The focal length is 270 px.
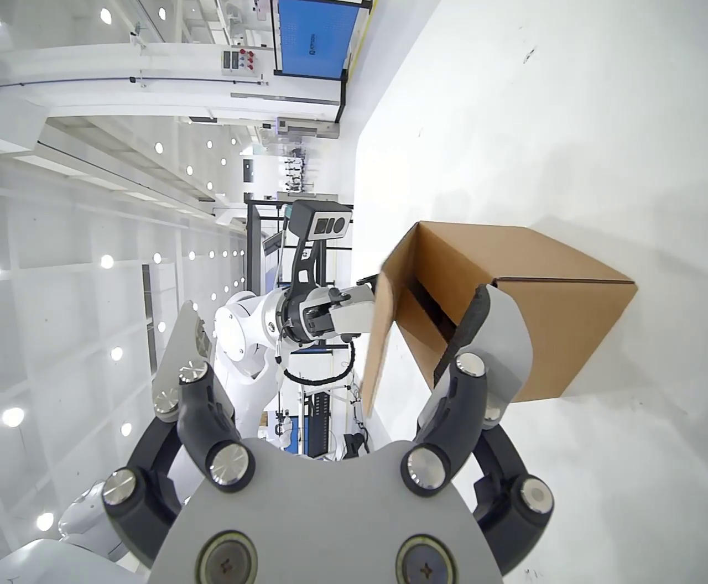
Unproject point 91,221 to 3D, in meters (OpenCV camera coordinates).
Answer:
(-3.367, -0.747, 3.478)

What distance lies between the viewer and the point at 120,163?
373.9 centimetres

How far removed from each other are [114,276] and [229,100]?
9.821 ft

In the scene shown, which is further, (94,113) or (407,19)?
(94,113)

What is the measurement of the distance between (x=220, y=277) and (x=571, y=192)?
20.693ft

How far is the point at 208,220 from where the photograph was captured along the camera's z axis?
5.40 m

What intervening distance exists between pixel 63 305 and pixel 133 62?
2921 mm

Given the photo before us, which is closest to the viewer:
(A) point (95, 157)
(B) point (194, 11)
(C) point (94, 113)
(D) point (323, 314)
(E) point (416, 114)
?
(D) point (323, 314)

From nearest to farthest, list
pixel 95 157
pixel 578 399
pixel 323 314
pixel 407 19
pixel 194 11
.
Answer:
pixel 578 399
pixel 323 314
pixel 407 19
pixel 95 157
pixel 194 11

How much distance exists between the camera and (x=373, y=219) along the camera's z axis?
1.762 feet

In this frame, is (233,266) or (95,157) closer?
(95,157)

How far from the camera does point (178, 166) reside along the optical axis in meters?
4.48

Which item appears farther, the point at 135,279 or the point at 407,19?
the point at 135,279

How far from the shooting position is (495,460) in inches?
2.81

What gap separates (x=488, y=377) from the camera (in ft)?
0.25

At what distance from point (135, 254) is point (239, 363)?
5.03 meters

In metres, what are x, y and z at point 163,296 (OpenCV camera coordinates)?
(-3.154, 0.352, 4.701)

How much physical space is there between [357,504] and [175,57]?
157.55 inches

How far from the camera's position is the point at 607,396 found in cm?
12.2

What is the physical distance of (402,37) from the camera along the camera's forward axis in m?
1.73

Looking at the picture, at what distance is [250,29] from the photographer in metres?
3.78

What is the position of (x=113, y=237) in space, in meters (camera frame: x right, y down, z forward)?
(-3.335, -0.577, 3.826)

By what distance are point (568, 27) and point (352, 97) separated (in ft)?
11.39
